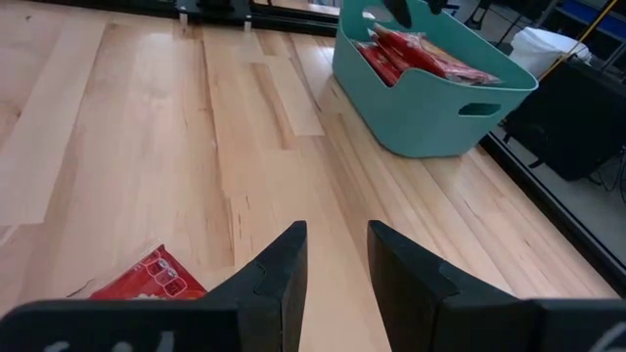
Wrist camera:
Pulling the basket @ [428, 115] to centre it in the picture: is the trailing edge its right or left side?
right
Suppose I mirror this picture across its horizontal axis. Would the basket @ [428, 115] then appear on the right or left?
right
